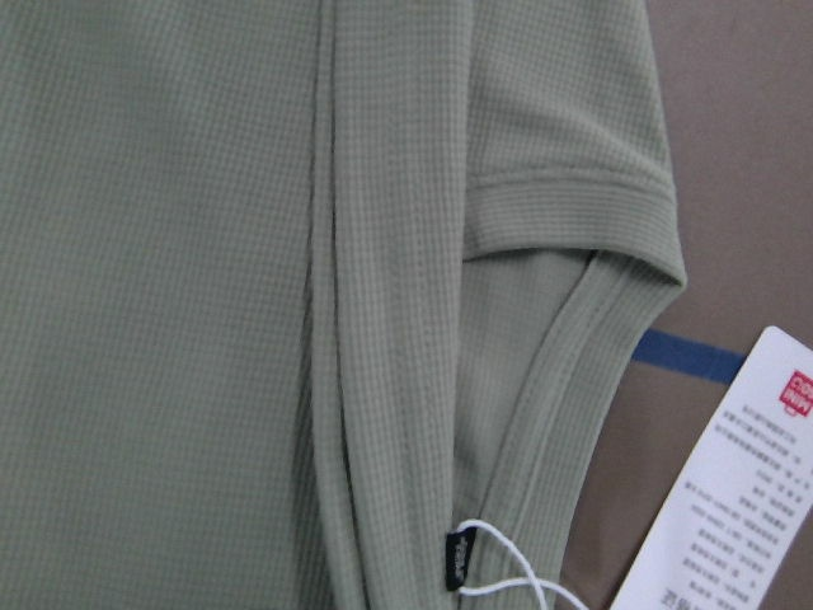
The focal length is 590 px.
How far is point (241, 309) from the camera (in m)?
0.153
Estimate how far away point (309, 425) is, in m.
0.154
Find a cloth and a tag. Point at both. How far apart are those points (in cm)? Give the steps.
Cloth: pixel (339, 254), depth ≈ 15.5 cm
Tag: pixel (459, 540), depth ≈ 15.2 cm
Gap across the image ≈ 8.0 cm
Depth gap = 15.5 − 15.2 = 0.3 cm
Straight-line distance = √(gap across the image² + depth gap²) = √(8.0² + 0.3²) = 8.0 cm
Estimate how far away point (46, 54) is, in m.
0.150
